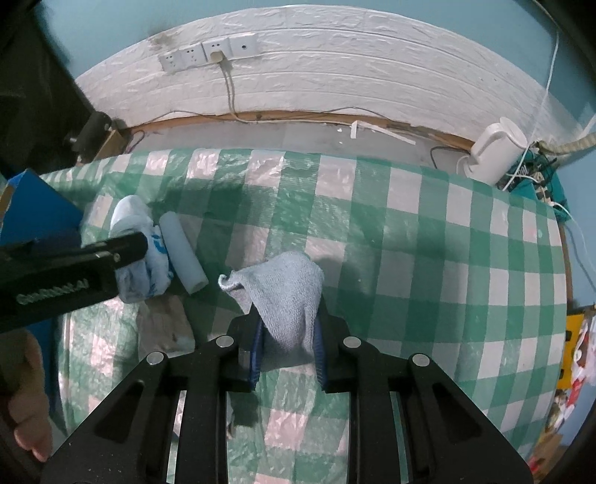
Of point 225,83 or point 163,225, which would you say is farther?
point 225,83

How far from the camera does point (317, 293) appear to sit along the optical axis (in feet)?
0.344

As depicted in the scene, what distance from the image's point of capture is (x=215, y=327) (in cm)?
16.4

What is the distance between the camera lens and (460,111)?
1.649 feet

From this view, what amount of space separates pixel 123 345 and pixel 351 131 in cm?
78.5

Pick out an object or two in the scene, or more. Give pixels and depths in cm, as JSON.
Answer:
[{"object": "blue-grey cloth", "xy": [285, 294], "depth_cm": 10.3}, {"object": "wall", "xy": [335, 75], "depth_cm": 53.3}]

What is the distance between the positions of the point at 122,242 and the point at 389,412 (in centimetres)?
14.8

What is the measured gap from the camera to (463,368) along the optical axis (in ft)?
0.433

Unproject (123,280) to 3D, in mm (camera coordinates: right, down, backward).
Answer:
(-112, 27, -127)

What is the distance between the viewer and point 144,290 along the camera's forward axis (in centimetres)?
13.8

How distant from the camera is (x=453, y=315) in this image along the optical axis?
15.0 cm

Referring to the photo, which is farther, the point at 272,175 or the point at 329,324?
the point at 272,175

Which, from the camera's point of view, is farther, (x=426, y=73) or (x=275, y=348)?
(x=426, y=73)

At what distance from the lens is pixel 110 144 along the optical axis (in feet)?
2.307

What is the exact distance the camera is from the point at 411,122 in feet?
2.059

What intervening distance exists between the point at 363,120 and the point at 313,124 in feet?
0.575

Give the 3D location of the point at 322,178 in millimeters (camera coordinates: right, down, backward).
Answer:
(28, -51, -181)

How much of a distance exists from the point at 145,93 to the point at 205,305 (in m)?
0.900
